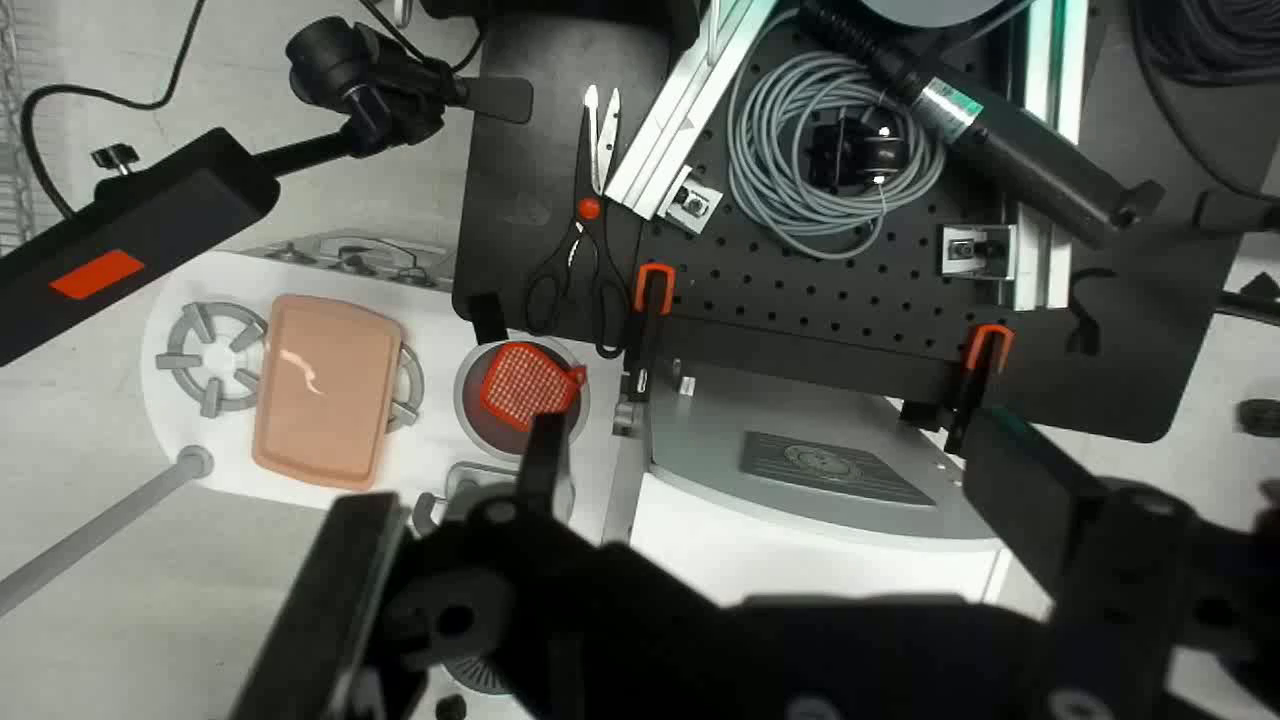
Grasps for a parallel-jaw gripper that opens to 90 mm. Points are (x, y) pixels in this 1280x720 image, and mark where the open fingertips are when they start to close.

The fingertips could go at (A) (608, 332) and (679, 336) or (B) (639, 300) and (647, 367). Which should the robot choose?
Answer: A

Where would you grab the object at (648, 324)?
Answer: [[608, 329], [679, 341]]

